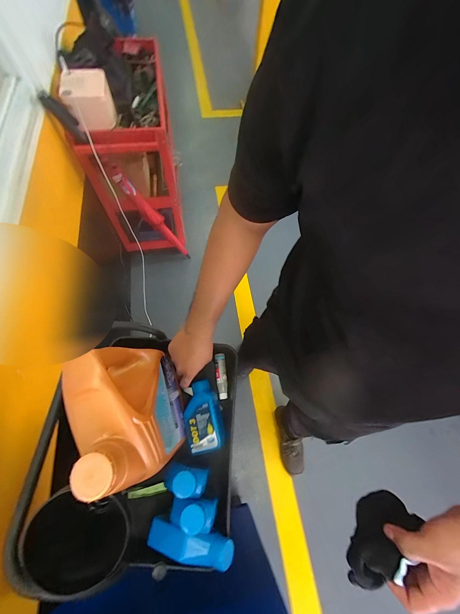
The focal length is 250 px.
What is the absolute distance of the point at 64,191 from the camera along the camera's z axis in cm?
94.5

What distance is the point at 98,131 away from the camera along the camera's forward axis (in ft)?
2.746

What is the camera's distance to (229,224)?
394mm

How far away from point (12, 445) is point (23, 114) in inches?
32.57

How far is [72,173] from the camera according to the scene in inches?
35.56

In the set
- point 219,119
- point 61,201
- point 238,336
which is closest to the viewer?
point 61,201

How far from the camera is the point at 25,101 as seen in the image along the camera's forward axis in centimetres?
68.1

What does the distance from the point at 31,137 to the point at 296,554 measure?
77.84 inches

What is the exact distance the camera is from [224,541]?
410 millimetres

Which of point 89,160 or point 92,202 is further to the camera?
point 92,202

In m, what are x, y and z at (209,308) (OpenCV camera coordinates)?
(-0.039, 0.003, 0.460)

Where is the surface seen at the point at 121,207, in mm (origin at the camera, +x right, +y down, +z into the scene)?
(-504, -459, 1141)

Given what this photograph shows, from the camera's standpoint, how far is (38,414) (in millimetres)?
481

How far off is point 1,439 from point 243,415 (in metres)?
0.958

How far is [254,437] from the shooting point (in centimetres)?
119.8

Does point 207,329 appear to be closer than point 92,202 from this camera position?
Yes

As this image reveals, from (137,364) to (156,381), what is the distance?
48 mm

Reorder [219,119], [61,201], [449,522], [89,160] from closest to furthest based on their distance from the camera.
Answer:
[449,522] < [89,160] < [61,201] < [219,119]

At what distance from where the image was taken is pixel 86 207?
41.44 inches

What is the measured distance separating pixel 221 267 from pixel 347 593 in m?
1.678

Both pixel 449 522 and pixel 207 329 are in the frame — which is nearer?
pixel 449 522

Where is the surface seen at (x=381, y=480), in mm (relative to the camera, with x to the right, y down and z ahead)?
(866, 994, 1409)

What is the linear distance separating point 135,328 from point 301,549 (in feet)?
4.702
